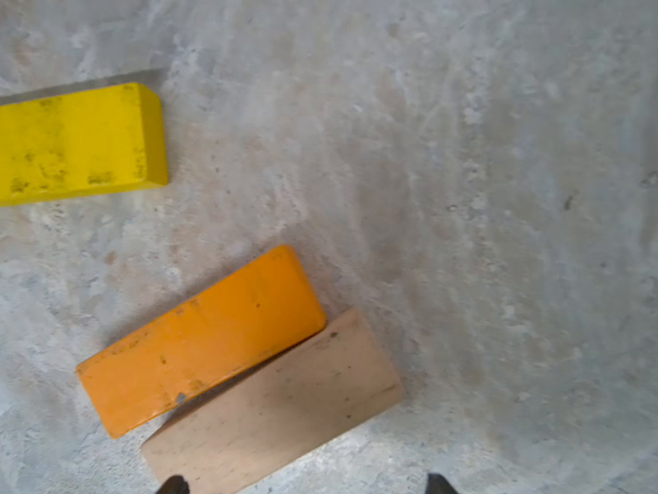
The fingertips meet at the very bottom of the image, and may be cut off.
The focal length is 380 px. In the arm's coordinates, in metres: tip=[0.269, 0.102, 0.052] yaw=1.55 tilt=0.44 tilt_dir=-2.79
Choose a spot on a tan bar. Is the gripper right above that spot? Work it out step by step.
Tan bar: pixel (273, 409)
Going straight down, the gripper lands at: (317, 437)
Error right in the picture ~ -0.014 m
Error up in the picture ~ 0.008 m
Picture right, in the arm's axes = (cos(yaw), sin(yaw)) = (cos(1.55), sin(1.55)) = (0.021, 1.000)
Picture up, in the arm's axes = (-sin(yaw), cos(yaw)) = (-1.000, 0.021)
Move = error right * picture right + error up * picture up = -0.014 * (0.021, 1.000) + 0.008 * (-1.000, 0.021) = (-0.008, -0.014) m
New position = tip + move = (0.269, 0.102) + (-0.008, -0.014) = (0.261, 0.088) m
Distance to move = sqrt((-0.008)**2 + (-0.014)**2) = 0.016 m
Lined up (within 0.02 m)? 0.016 < 0.02, so yes
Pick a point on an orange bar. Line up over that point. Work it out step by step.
Orange bar: pixel (201, 339)
Going straight down, the gripper lands at: (317, 437)
Error right in the picture ~ -0.040 m
Error up in the picture ~ 0.029 m
Picture right, in the arm's axes = (cos(yaw), sin(yaw)) = (cos(1.55), sin(1.55)) = (0.021, 1.000)
Picture up, in the arm's axes = (-sin(yaw), cos(yaw)) = (-1.000, 0.021)
Move = error right * picture right + error up * picture up = -0.040 * (0.021, 1.000) + 0.029 * (-1.000, 0.021) = (-0.030, -0.039) m
New position = tip + move = (0.269, 0.102) + (-0.030, -0.039) = (0.239, 0.063) m
Distance to move = sqrt((-0.030)**2 + (-0.039)**2) = 0.049 m
Already lined up (within 0.02 m)? 0.049 >= 0.02, so no
